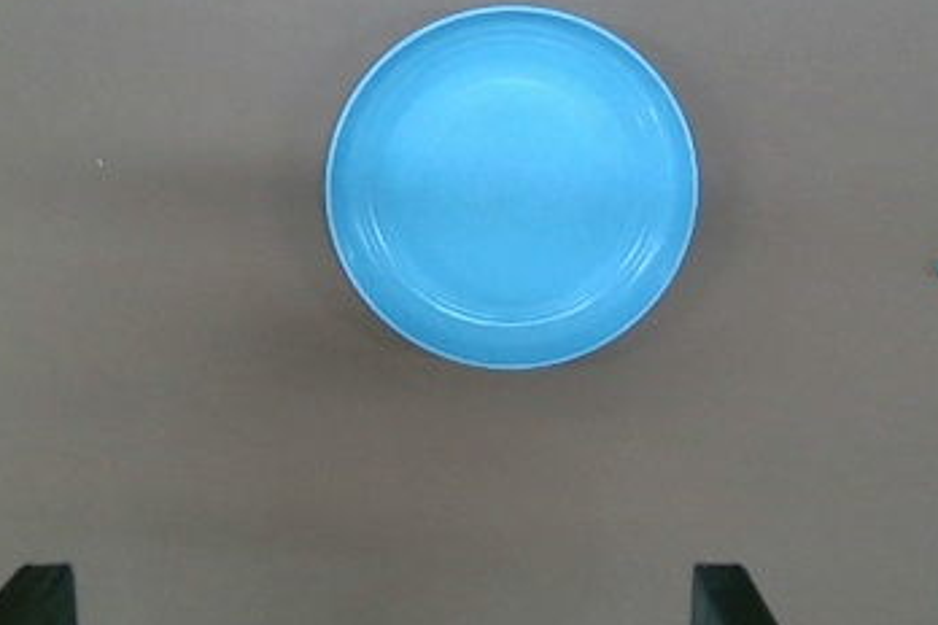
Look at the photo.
### Does the direction the gripper faces take it within 40 mm of the blue plate at (513, 154)? Yes or no?
No

### Is the blue plate at (513, 154) still farther away than 200 mm along the line the tool tip is pointing? Yes or no?
Yes

